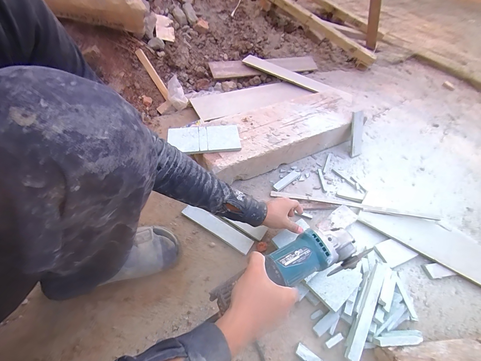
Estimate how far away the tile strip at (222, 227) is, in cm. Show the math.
Edge pixels: (184, 208), (249, 249)
Physical size ≈ 19.8 cm
Apparent size = √((249 - 184)² + (249 - 208)²) = 77 px
Focal length ≈ 220 px
Depth = focal length × physical size / apparent size = 220 × 19.8 / 77 = 56.6 cm
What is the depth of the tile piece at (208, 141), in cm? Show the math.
Edge pixels: (168, 142), (239, 137)
Physical size ≈ 20.4 cm
Apparent size = √((239 - 168)² + (142 - 137)²) = 71 px
Depth = focal length × physical size / apparent size = 220 × 20.4 / 71 = 63.2 cm
